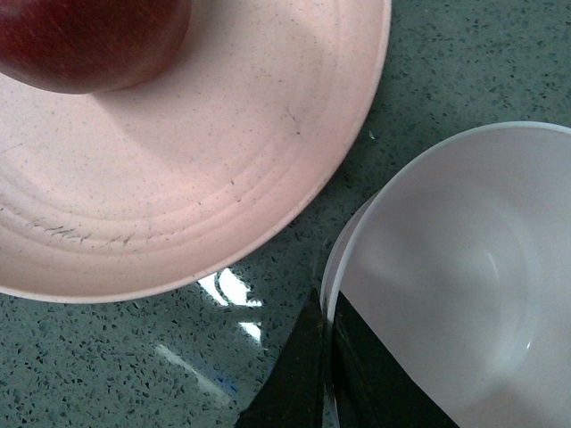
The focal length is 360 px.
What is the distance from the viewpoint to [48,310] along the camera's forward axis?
154 millimetres

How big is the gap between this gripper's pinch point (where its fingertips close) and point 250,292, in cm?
5.7

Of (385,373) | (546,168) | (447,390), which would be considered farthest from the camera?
(447,390)

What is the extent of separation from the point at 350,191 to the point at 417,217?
0.03m

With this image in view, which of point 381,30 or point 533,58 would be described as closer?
point 381,30

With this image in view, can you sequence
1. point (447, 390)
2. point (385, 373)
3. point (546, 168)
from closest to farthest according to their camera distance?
point (385, 373), point (546, 168), point (447, 390)

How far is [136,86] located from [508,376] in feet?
0.65

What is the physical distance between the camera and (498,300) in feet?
0.48

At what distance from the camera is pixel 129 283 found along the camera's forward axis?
13.1 centimetres

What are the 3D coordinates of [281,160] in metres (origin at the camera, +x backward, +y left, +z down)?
(-0.148, 0.002, -0.024)

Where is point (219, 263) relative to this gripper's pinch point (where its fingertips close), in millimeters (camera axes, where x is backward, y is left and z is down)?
(-23, 31, -7)

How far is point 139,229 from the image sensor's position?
5.84 inches

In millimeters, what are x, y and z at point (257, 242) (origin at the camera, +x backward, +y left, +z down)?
(-123, 10, 9)

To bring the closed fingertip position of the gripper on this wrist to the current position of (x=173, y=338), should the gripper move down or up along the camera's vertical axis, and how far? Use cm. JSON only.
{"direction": "down", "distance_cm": 2.9}

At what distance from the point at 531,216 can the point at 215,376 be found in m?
0.14

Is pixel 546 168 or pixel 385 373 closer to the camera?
pixel 385 373

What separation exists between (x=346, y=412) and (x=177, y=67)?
0.15 metres

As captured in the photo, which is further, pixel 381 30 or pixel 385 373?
pixel 381 30

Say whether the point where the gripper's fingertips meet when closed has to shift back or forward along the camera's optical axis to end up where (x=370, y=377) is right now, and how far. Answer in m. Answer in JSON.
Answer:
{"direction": "back", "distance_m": 0.032}

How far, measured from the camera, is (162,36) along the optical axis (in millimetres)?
116

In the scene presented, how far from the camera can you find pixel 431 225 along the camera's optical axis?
14.3 cm

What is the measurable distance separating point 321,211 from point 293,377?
9.3cm

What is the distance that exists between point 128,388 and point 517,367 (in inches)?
6.35

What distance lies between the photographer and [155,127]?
0.15 metres

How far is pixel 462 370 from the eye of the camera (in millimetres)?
145

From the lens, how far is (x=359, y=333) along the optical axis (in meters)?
0.08

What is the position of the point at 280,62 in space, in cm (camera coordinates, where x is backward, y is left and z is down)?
(-15.5, 0.2, -6.8)
